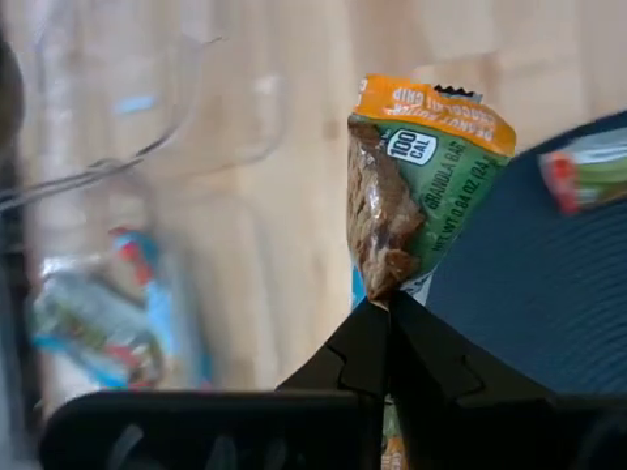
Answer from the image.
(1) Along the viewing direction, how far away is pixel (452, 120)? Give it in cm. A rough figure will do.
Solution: roughly 9cm
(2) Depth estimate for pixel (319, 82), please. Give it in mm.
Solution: roughly 272mm
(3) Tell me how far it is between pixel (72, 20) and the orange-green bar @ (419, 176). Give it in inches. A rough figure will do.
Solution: roughly 15in
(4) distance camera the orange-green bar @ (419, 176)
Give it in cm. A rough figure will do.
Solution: roughly 9cm
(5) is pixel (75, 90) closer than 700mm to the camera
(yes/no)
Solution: yes
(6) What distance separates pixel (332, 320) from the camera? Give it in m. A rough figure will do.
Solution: roughly 0.28m
